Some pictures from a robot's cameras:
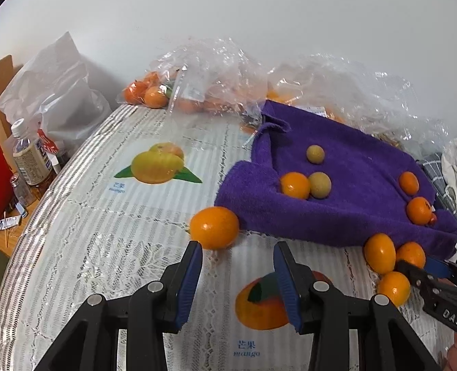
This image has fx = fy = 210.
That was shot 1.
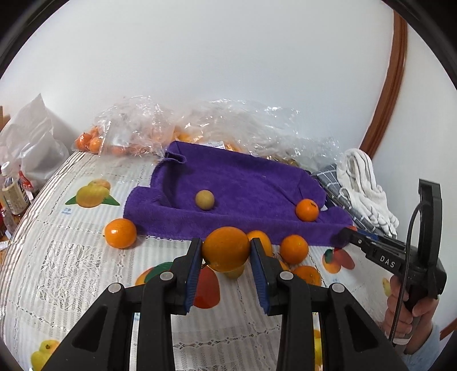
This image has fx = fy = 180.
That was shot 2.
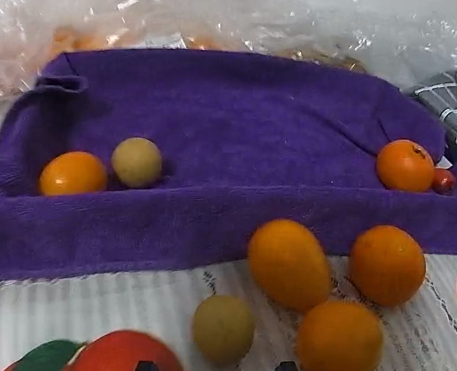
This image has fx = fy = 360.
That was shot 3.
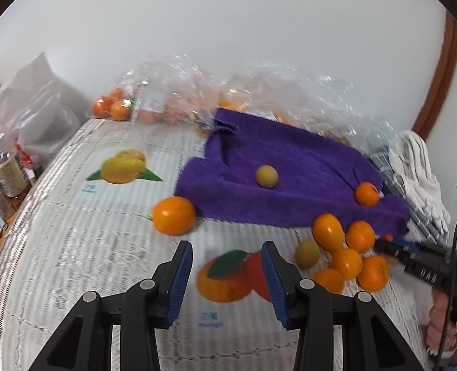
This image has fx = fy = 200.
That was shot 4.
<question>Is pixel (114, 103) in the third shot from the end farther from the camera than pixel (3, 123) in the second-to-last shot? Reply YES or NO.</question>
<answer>YES</answer>
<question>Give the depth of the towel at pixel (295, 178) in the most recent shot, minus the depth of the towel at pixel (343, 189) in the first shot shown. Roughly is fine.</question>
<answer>2 inches</answer>
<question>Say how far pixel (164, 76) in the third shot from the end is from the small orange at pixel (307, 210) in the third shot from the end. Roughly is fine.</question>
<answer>17 inches</answer>
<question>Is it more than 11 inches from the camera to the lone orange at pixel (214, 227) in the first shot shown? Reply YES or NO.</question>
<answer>NO</answer>
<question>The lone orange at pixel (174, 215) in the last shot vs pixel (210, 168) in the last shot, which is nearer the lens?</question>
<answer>The lone orange at pixel (174, 215) in the last shot</answer>
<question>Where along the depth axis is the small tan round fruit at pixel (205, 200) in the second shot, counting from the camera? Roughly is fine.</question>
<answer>9 inches</answer>
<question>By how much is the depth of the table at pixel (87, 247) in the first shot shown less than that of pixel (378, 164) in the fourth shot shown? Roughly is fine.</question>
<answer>10 inches</answer>
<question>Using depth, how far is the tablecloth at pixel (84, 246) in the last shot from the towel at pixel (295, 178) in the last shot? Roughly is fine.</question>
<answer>10 inches</answer>
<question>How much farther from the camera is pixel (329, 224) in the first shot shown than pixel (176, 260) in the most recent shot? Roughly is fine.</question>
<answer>3 inches</answer>
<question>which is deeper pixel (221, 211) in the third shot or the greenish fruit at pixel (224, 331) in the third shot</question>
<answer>Pixel (221, 211) in the third shot</answer>
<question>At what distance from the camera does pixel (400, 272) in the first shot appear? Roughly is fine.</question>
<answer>5 inches</answer>
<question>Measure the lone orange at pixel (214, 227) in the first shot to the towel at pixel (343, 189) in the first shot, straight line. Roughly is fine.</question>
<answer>7 inches</answer>
